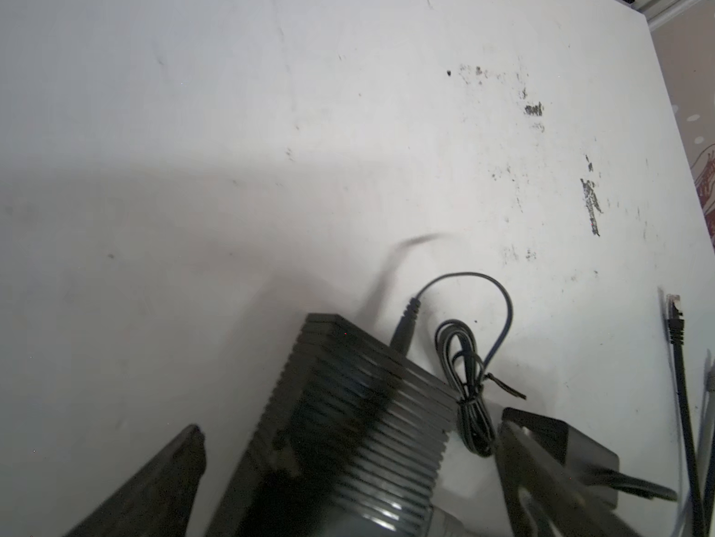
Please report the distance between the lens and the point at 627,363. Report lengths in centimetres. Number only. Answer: 25.9
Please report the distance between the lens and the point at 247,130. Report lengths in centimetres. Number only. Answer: 12.8
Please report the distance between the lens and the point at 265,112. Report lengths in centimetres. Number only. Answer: 13.4
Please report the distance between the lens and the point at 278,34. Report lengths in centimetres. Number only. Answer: 14.2
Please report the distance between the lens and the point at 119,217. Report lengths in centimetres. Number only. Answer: 10.2
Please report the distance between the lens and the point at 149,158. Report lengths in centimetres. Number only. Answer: 10.9
